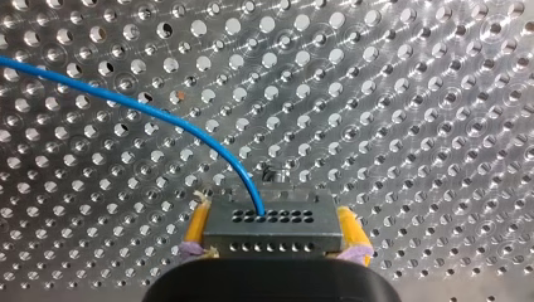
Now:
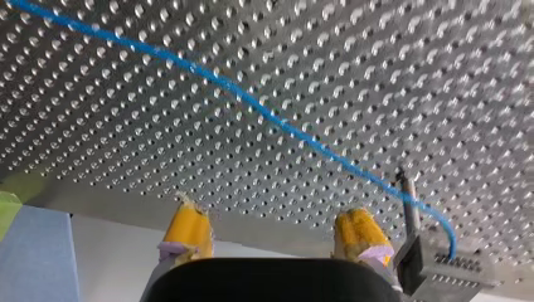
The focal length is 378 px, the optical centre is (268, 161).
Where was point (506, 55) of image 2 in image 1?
out of view
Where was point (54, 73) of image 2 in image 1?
out of view
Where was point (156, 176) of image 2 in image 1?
out of view
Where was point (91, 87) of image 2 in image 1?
out of view
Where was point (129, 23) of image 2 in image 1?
out of view
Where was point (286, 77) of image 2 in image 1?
[66, 60]
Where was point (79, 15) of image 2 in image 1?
out of view
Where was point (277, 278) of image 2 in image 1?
on the gripper
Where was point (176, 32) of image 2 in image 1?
out of view
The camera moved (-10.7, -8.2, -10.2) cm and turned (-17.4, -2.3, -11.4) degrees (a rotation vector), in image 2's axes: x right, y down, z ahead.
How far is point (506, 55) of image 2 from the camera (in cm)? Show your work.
In image 1: out of view, so can't triangulate
Estimated depth ≈ 26.6 cm
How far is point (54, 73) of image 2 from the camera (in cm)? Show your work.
In image 1: out of view, so can't triangulate
Estimated depth ≈ 34.4 cm
